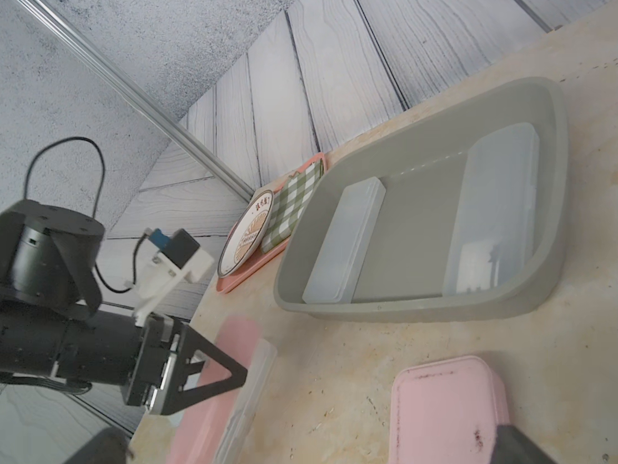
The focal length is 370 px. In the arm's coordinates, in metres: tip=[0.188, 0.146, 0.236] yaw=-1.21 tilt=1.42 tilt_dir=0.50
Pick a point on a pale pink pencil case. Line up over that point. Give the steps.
Pale pink pencil case: pixel (448, 396)
Where the gripper would land: below the picture
Offset right in the picture ≈ -0.042 m
Offset up in the picture ≈ 0.104 m
Picture right, in the arm's axes = (cos(yaw), sin(yaw)) = (cos(-1.21), sin(-1.21)) = (0.353, -0.936)
Picture up, in the arm's axes = (-sin(yaw), cos(yaw)) = (0.936, 0.353)
Move = offset right * picture right + offset up * picture up = -0.042 * (0.353, -0.936) + 0.104 * (0.936, 0.353) = (0.083, 0.076) m
Target = tip + move = (0.188, 0.146) + (0.083, 0.076) = (0.271, 0.222) m
Length of the move = sqrt(0.083^2 + 0.076^2) = 0.113 m
Lined up before moving (within 0.02 m)? 0.113 >= 0.02, so no
